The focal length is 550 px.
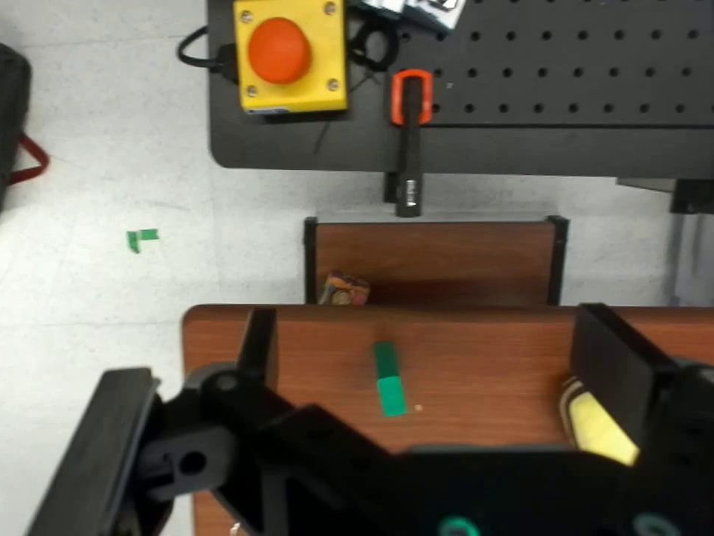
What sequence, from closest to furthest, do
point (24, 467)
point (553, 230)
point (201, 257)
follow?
point (553, 230) → point (201, 257) → point (24, 467)

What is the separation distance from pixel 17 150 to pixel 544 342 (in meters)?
1.270

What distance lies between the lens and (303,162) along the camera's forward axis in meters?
0.464

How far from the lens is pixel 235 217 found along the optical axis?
1260mm

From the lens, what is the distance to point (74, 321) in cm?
136.4

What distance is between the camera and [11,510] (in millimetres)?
1529

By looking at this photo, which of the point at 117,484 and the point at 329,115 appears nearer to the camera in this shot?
the point at 117,484

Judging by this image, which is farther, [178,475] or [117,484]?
[178,475]

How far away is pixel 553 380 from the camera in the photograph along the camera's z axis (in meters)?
0.445

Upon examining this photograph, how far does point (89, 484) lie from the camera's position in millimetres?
84

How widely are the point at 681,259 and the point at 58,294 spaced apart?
1.453 metres

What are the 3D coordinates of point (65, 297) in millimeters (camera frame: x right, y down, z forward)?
(-738, 74, 1346)

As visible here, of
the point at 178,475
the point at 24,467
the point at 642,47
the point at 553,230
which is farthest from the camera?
the point at 24,467

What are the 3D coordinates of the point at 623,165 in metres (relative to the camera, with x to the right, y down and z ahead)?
(0.212, -0.082, 0.447)

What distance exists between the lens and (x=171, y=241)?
4.227ft

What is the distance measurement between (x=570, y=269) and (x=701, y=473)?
1.213 meters

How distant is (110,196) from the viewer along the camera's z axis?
1.269 m

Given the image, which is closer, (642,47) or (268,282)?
(642,47)

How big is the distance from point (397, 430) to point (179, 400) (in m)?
0.373

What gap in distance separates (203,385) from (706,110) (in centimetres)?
45.1

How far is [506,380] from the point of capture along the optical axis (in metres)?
0.447

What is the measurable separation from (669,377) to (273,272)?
3.936ft

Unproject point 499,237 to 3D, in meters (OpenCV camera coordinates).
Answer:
(0.294, -0.063, 1.148)
